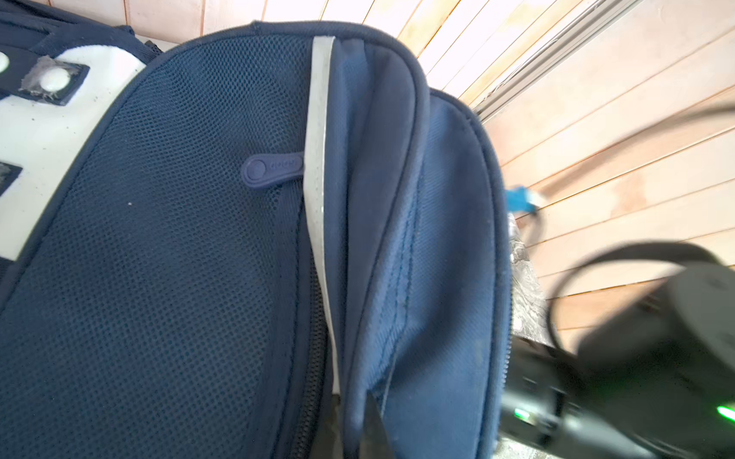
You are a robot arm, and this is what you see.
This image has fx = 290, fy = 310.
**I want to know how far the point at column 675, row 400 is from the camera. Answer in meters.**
0.113 meters.

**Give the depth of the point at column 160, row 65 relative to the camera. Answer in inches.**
5.9 inches.

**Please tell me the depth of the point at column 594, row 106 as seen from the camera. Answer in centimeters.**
59.7 centimeters.

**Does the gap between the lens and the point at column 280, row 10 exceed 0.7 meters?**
No.

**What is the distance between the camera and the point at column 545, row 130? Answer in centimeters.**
66.3 centimeters.

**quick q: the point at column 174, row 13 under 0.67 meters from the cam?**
Yes.

